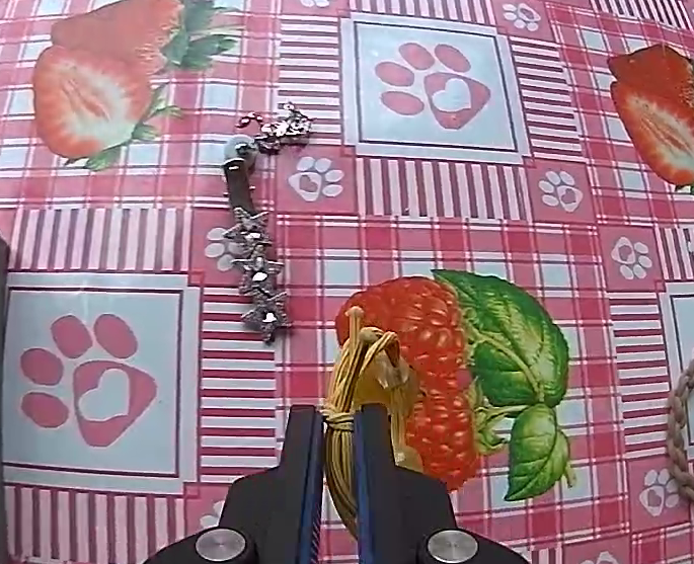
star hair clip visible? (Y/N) Y
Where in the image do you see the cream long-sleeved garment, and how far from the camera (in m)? not found
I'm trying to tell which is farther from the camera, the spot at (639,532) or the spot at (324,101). the spot at (324,101)
